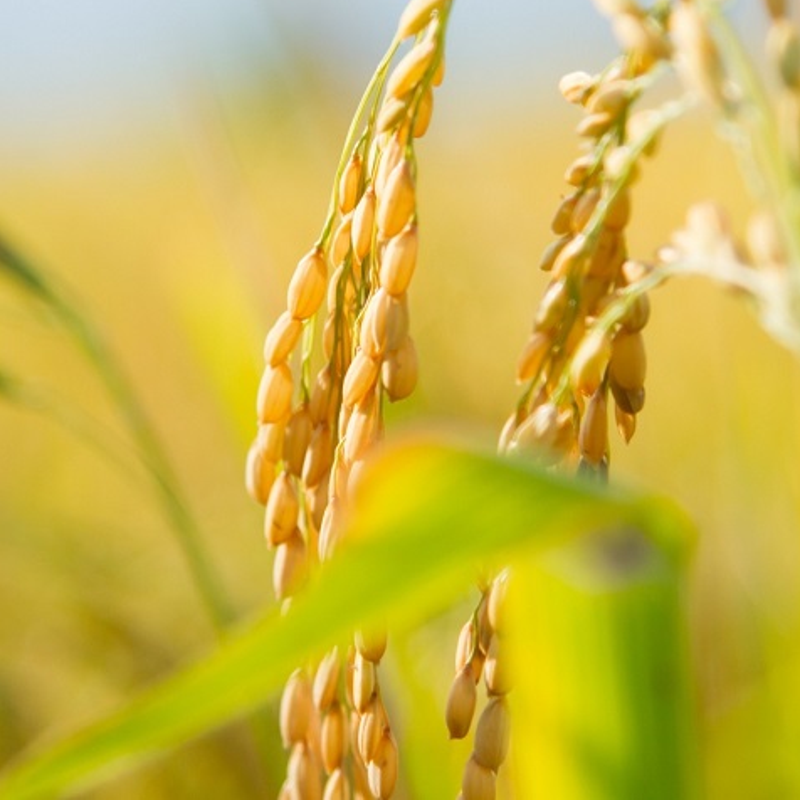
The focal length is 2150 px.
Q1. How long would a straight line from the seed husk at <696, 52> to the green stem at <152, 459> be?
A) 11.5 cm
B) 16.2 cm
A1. B

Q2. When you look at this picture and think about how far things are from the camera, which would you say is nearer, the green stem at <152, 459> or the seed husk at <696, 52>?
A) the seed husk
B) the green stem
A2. A

